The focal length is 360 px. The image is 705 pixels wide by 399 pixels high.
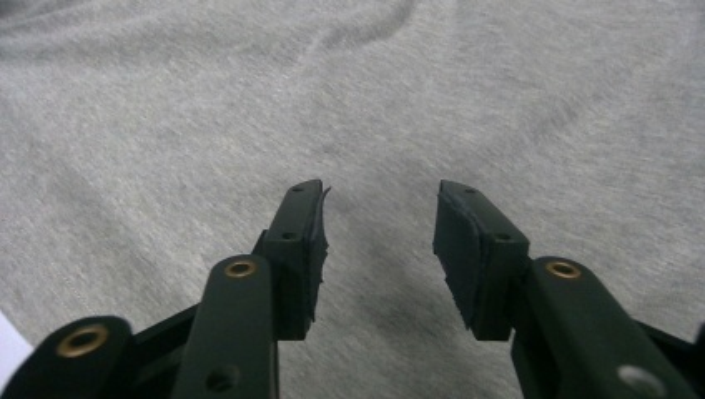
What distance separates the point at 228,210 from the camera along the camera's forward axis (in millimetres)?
152

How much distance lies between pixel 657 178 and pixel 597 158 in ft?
0.07

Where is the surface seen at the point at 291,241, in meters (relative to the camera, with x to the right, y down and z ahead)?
(-0.012, 0.009, 0.075)

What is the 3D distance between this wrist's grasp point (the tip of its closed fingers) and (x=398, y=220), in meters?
0.03

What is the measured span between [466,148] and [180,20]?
19.0 centimetres

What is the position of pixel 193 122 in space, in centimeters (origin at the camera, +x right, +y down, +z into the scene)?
(-7.9, -3.8, 17.9)

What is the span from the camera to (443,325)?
0.397 ft

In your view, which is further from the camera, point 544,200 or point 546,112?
point 546,112

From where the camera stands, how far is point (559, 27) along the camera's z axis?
0.18m

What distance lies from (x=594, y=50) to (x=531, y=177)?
0.08 metres

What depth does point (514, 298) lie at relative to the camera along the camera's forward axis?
0.242ft

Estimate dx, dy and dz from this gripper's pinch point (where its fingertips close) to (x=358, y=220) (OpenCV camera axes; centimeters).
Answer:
(-0.6, 0.2, 3.1)

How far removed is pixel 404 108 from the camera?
0.17m

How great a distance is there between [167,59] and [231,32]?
0.04 m

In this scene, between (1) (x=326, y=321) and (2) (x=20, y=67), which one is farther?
(2) (x=20, y=67)

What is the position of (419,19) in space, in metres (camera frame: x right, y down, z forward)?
(0.037, -0.099, 0.198)

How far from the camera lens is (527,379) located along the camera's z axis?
0.217 feet

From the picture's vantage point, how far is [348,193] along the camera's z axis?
150mm

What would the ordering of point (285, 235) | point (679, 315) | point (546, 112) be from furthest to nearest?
point (546, 112), point (679, 315), point (285, 235)

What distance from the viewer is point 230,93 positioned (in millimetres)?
185

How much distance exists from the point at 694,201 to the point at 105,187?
242 millimetres

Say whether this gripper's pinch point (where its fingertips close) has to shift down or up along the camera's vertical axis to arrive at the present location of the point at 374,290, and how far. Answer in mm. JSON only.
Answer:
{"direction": "down", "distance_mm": 26}

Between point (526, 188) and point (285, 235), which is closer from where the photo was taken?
point (285, 235)

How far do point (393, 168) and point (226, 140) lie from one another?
0.262 ft

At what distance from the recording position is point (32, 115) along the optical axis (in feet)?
0.64

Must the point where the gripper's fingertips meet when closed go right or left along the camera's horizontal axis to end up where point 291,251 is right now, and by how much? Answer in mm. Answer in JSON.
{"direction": "left", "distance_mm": 21}

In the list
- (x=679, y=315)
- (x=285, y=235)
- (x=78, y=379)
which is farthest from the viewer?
(x=679, y=315)
